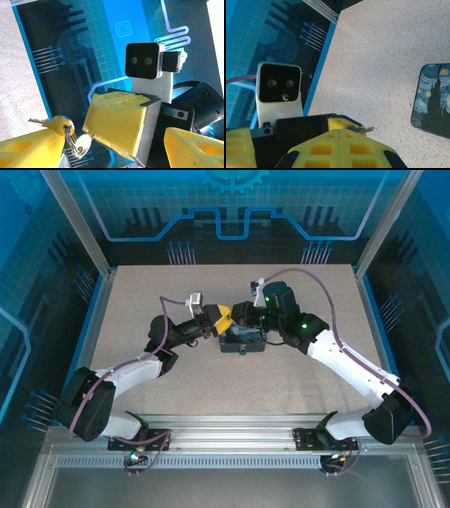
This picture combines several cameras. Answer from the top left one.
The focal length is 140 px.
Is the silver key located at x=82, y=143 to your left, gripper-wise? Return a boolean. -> true
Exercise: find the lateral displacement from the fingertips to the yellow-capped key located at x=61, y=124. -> It comes to 3.0cm to the left.
